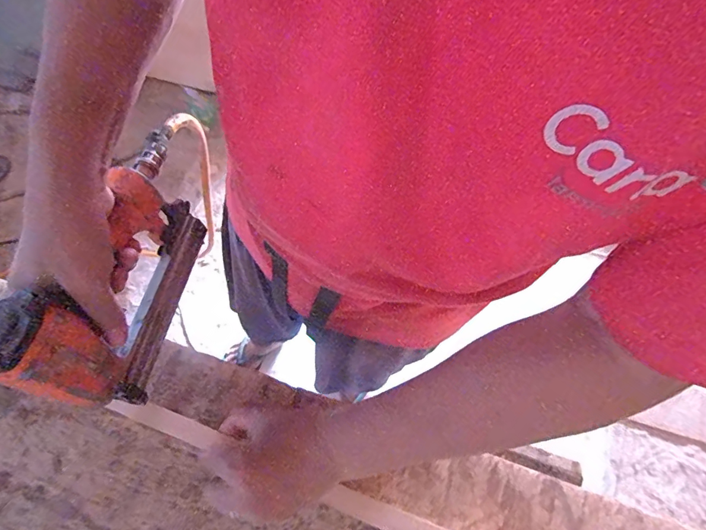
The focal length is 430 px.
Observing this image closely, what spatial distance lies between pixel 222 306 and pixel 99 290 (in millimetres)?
1020

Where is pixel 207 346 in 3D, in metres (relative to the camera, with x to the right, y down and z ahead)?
(-0.445, 0.248, 1.280)

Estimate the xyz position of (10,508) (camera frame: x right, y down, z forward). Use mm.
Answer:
(-331, 236, 391)

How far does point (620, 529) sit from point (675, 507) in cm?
99.3

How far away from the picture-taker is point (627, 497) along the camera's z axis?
1.208m

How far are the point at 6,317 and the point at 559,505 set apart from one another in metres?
0.518

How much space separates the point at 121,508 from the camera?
15.91 inches

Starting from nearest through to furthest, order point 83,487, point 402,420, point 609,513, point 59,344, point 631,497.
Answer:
point 59,344 < point 402,420 < point 83,487 < point 609,513 < point 631,497

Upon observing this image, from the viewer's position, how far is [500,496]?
44.9 centimetres

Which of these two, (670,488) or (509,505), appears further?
(670,488)

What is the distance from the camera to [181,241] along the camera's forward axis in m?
0.455

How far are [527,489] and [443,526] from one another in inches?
3.74

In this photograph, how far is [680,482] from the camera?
3.996 ft

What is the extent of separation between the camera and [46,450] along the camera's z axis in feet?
1.375

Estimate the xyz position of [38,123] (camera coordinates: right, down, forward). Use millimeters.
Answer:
(-226, -101, 292)

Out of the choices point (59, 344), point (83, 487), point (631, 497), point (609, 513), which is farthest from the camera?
point (631, 497)

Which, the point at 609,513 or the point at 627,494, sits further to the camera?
the point at 627,494

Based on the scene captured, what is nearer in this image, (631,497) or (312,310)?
(312,310)

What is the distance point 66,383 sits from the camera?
0.308 meters

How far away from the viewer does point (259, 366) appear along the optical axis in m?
1.262

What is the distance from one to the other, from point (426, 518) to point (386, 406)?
0.144 metres

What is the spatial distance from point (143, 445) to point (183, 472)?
5.1cm

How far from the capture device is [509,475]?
45.8 cm
